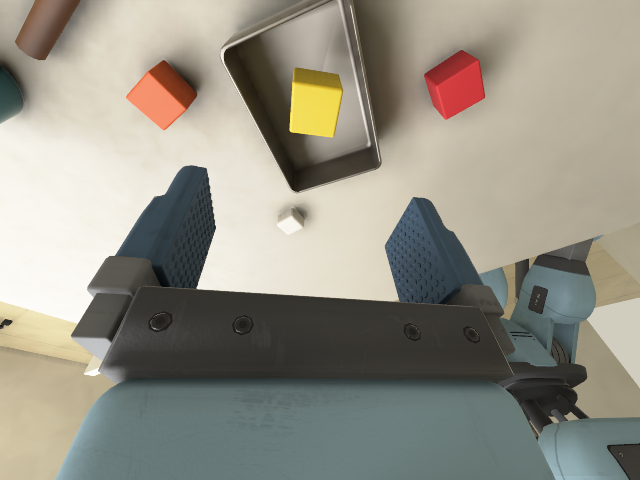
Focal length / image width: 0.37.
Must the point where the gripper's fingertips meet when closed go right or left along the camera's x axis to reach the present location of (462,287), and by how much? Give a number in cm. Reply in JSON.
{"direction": "right", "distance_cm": 5.5}

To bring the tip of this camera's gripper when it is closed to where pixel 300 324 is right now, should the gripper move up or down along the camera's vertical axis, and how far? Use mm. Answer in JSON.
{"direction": "down", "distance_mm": 34}

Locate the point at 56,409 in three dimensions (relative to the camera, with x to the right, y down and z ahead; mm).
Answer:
(-2753, 1771, 2680)

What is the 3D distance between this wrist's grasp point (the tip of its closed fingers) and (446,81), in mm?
182

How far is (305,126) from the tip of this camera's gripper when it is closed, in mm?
94

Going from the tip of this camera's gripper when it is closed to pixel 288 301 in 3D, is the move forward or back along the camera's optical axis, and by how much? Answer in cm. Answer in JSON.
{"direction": "back", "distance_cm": 6.4}

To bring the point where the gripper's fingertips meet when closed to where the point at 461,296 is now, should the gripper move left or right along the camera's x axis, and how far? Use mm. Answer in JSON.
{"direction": "right", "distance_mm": 55}

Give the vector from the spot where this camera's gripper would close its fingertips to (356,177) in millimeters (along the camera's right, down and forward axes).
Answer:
(51, -65, 192)

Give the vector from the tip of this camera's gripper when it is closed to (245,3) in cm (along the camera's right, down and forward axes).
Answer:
(-5.3, -17.0, 6.9)

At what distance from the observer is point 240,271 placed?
46.2 centimetres

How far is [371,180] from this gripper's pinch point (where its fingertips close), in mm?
217

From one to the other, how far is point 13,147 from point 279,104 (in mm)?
294

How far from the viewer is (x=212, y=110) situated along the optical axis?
10.10 inches

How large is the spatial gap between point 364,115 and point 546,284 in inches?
35.79

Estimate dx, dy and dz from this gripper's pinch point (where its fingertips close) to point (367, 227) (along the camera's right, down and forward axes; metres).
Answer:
(0.077, -0.005, 0.259)

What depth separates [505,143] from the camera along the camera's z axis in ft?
0.970

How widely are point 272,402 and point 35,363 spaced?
4164 millimetres

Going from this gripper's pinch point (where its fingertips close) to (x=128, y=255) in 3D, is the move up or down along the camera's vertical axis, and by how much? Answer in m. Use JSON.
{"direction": "down", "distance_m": 0.018}

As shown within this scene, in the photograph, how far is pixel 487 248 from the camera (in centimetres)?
44.0

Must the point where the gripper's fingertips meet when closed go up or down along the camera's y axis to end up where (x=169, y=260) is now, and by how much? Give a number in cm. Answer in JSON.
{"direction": "down", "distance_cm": 2.0}
